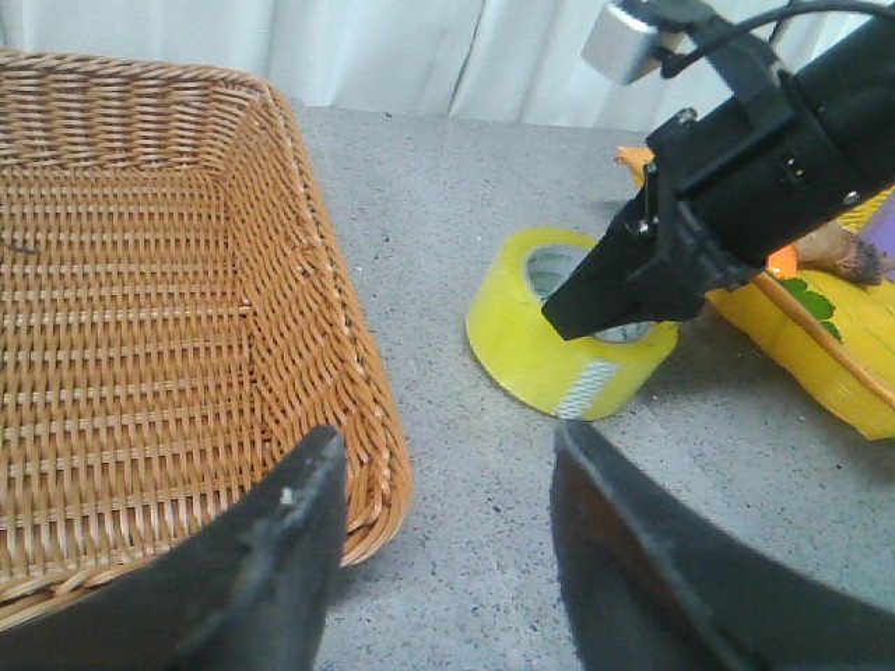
- Is the brown basket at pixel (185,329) located on the left relative to the gripper in this image? Write 1 for yes and 0 for no.
- 1
- how far ahead along the gripper direction is the brown basket
(Unit: centimeters)
- 21.9 cm forward.
